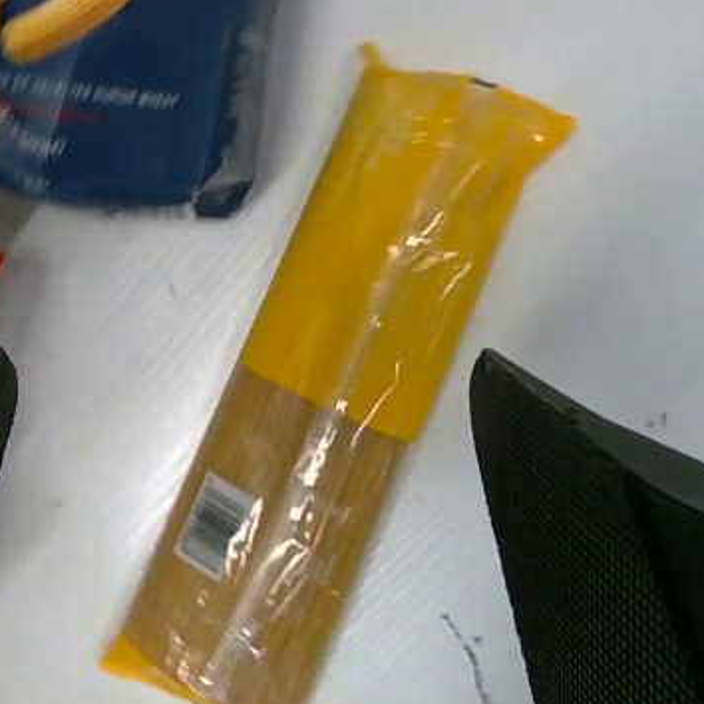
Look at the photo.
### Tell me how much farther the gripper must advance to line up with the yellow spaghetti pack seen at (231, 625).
To be level with the yellow spaghetti pack seen at (231, 625), the gripper must still advance 0.9 cm.

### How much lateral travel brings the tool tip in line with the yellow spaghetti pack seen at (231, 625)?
The left/right gap between the gripper fingers and the yellow spaghetti pack seen at (231, 625) measures 0.9 cm left.

